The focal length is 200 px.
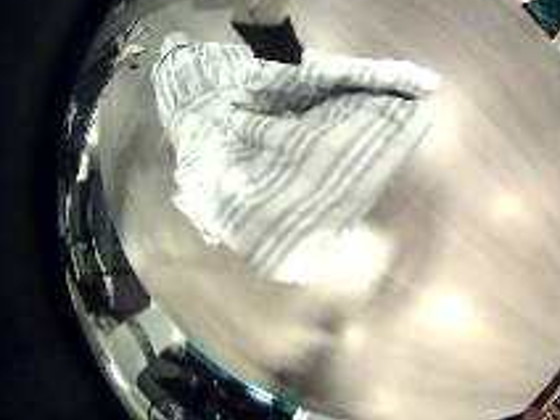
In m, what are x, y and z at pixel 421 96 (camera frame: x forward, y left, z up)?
(0.187, -0.160, 0.152)

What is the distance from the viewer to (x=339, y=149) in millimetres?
203

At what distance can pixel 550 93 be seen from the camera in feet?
0.315

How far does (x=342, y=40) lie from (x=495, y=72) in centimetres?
31.1

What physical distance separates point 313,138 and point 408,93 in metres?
0.135

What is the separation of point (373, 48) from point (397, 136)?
196mm

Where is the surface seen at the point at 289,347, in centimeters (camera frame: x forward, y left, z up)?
(30.9, 1.2, -21.4)

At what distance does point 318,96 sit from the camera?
0.229 metres

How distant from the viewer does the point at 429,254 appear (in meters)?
0.228

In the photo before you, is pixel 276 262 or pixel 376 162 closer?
pixel 376 162

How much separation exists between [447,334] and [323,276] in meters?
0.232

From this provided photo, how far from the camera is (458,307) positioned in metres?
0.211

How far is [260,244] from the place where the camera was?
239 mm

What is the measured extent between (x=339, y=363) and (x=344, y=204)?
0.869ft

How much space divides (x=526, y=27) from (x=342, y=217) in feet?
2.359

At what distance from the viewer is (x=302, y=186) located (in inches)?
8.85

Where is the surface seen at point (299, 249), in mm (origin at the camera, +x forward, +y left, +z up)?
(228, -20, -42)

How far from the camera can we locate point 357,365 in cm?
27.3

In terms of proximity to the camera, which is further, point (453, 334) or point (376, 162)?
point (453, 334)

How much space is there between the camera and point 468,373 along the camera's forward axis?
20.2cm

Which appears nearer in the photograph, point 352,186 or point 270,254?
point 352,186
